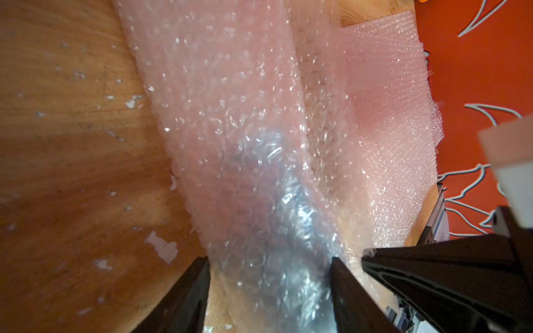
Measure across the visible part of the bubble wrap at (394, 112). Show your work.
Actual span: about 31.7 cm
Endpoints: (377, 19), (414, 220)
Span in the image = sqrt((414 - 377)^2 + (220 - 19)^2) = 204 px
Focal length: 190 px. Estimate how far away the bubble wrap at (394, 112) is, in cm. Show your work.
Distance = focal length * actual span / span in the image = 190 * 31.7 / 204 = 29.5 cm
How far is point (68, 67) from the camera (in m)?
0.080
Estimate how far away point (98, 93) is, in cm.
8.6
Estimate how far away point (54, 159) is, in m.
0.076
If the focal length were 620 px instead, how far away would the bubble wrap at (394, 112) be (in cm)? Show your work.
Distance = focal length * actual span / span in the image = 620 * 31.7 / 204 = 96.3 cm
